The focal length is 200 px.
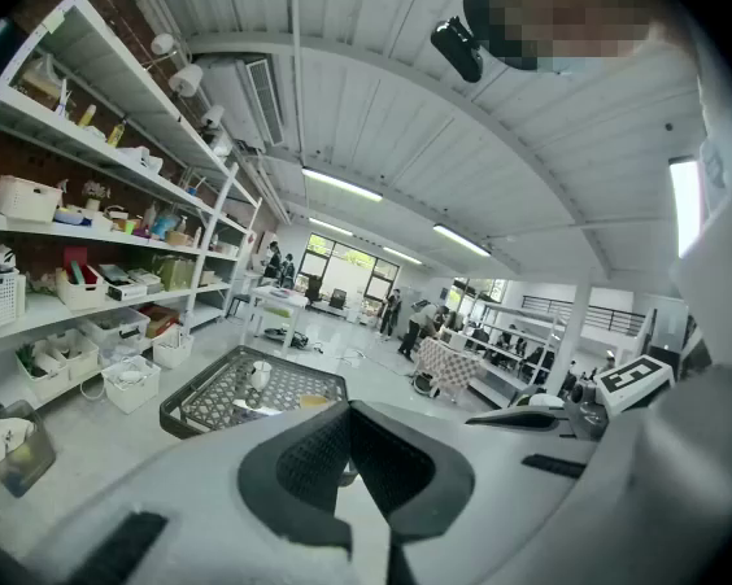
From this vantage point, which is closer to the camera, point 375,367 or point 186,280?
point 186,280

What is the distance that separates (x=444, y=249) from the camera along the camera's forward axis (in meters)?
4.89

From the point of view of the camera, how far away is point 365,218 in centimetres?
474.7

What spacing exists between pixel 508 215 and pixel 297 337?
371.3 cm

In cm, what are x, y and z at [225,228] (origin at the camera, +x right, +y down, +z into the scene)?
(-209.9, -100.5, 248.4)

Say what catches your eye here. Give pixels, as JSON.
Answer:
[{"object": "container", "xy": [314, 400]}]

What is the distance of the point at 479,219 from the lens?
9.847 ft

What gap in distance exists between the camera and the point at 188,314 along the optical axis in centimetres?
156.2

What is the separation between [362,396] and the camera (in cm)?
214.2

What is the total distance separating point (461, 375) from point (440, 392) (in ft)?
1.59

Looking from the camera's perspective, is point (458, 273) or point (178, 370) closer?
point (178, 370)

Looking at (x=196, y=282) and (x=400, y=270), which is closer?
(x=196, y=282)

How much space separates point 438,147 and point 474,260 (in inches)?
135.91

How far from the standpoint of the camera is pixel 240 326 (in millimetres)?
2701

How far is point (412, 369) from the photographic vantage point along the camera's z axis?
374.1cm

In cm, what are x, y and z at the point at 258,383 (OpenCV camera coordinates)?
(-39.4, 33.6, 61.7)

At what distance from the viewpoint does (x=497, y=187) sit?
2094 mm

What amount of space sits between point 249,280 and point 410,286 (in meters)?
4.00
